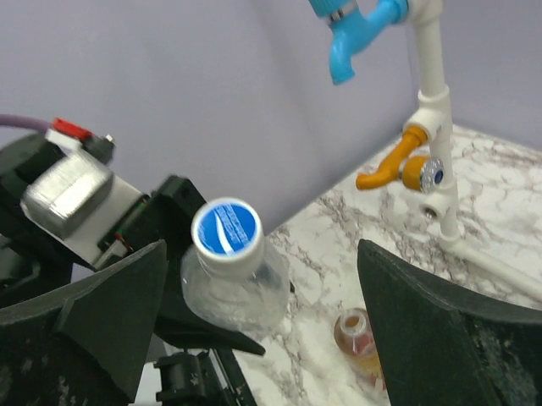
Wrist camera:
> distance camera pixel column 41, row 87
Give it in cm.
Looks like 47.2cm.
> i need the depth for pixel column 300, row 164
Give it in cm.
Looks like 77.3cm.
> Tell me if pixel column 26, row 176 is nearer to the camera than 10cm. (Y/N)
N
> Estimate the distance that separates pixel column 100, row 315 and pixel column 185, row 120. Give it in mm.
Close to 547mm.
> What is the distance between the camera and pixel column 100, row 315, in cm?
It's 9.3cm away.
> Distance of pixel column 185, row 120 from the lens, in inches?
23.5in.
